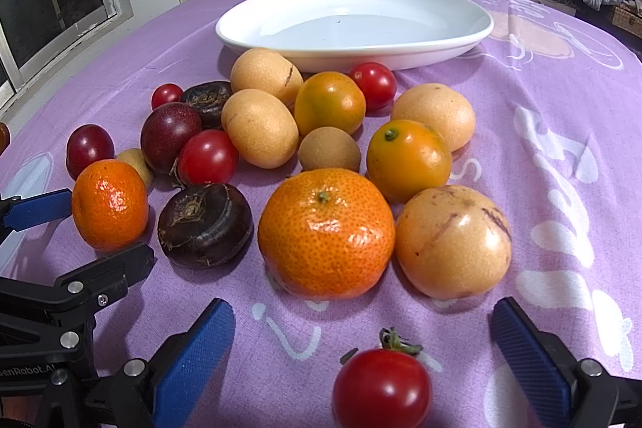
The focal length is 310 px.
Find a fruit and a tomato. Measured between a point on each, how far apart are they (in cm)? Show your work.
Fruit: pixel (326, 230), depth ≈ 9.3 cm
Tomato: pixel (376, 82), depth ≈ 17.0 cm
Difference in the image plane ≈ 8.5 cm
Depth difference = 17.0 − 9.3 = 7.7 cm
Distance = √(difference in the image plane² + depth difference²) = √(8.5² + 7.7²) = 11.5 cm
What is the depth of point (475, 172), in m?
0.157
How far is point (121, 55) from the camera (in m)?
0.323
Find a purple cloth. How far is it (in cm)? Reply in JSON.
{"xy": [612, 290], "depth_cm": 11.6}
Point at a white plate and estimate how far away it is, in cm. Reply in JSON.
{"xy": [334, 23], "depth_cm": 27.6}
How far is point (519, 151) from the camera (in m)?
0.163
